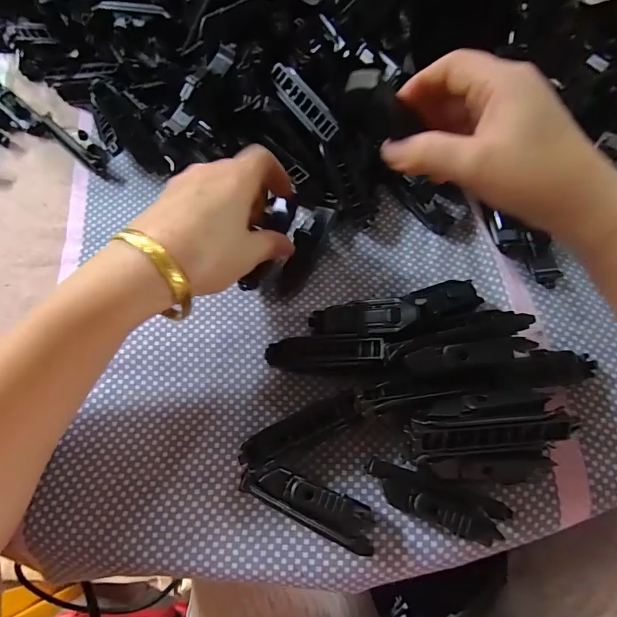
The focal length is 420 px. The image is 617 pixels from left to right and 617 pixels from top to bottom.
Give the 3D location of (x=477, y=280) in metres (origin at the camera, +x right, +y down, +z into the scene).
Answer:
(0.121, -0.020, 0.301)

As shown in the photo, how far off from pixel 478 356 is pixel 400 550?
118mm

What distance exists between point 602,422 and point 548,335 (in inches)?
2.37

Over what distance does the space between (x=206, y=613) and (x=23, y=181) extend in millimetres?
370

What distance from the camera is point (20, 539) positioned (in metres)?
0.250

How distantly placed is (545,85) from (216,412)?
0.255 meters

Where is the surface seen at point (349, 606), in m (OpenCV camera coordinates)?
(0.033, 0.242, 0.342)

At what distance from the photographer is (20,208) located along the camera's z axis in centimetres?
33.6

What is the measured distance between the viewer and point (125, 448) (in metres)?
0.263

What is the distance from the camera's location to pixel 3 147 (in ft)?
1.173

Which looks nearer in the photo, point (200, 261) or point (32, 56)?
point (200, 261)

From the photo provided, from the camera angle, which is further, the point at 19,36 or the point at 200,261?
the point at 19,36

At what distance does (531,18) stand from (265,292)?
1.043 feet

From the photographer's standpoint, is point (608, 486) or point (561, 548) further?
point (561, 548)

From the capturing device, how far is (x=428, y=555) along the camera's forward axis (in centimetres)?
23.6

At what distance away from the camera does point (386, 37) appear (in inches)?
12.55

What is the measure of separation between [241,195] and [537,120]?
0.488 feet

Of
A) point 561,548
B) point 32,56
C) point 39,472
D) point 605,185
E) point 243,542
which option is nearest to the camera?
point 605,185

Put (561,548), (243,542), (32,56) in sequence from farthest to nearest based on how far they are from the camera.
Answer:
(32,56) > (561,548) > (243,542)

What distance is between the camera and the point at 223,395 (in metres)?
0.275

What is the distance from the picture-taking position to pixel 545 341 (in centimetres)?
28.2

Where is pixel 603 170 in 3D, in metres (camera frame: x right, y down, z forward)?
(0.139, -0.065, 0.199)

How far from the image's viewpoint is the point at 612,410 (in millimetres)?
262
